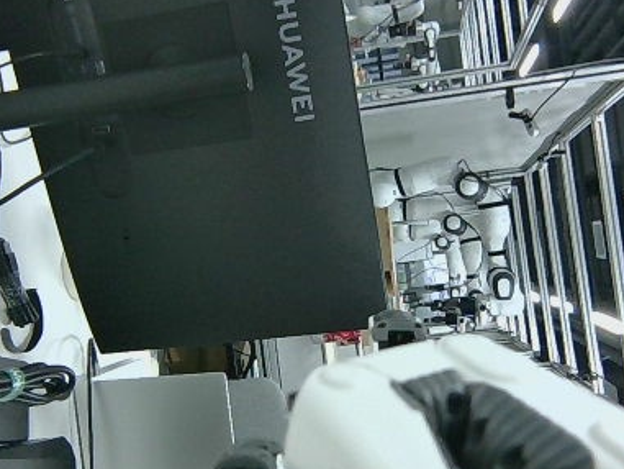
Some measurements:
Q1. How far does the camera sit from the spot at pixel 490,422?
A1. 9.9 cm

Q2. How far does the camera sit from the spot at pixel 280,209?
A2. 72.4 cm

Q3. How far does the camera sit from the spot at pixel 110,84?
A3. 64.3 cm

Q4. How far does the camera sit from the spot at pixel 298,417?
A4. 10.5 cm

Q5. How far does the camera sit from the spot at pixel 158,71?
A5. 64.8 cm

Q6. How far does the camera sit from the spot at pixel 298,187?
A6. 71.4 cm

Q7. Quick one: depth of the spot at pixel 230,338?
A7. 78.7 cm

